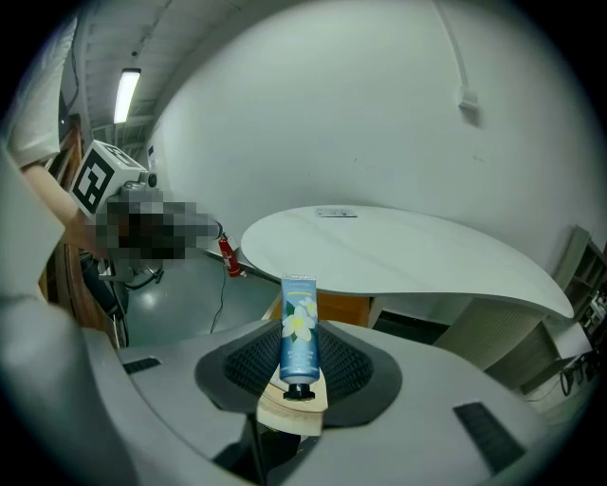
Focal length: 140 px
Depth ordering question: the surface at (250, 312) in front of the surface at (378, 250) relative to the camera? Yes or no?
No
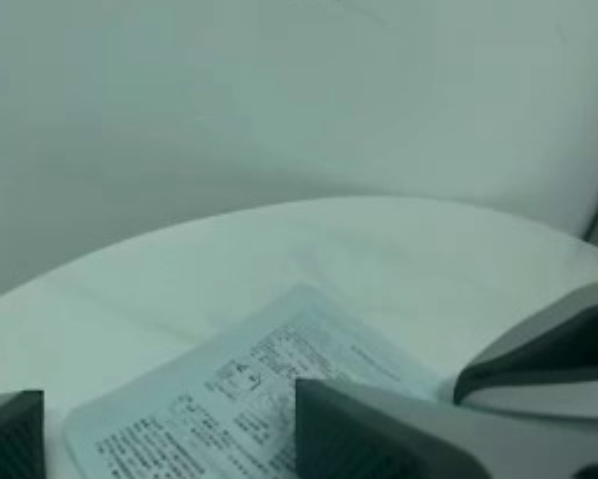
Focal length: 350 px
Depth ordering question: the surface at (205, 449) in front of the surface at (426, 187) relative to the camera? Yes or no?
Yes
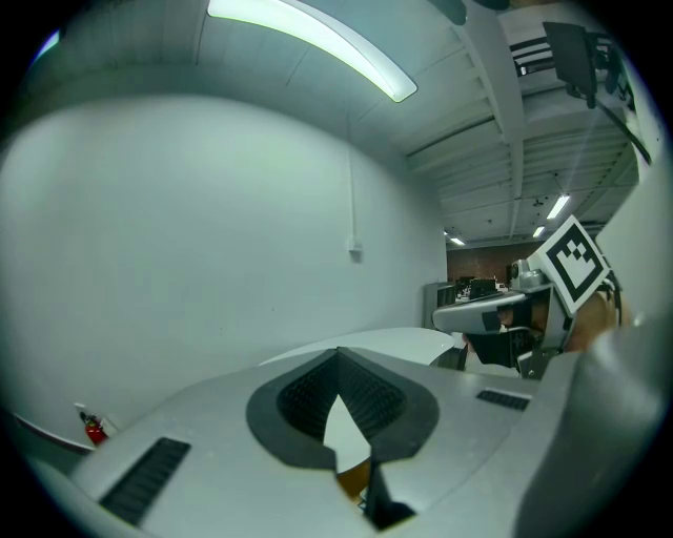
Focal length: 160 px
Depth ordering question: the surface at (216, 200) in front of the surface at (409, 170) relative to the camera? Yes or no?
Yes
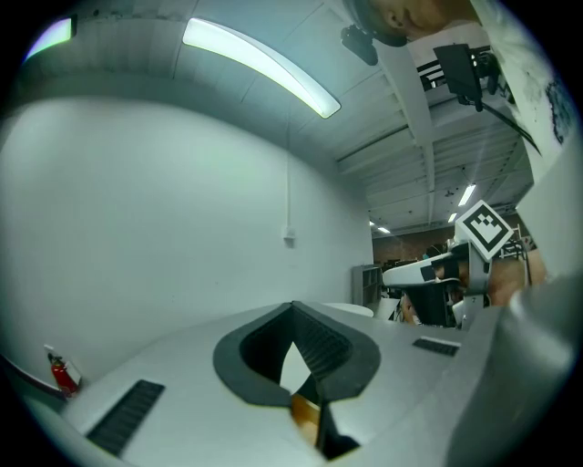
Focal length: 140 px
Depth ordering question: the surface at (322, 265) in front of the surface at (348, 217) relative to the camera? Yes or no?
Yes
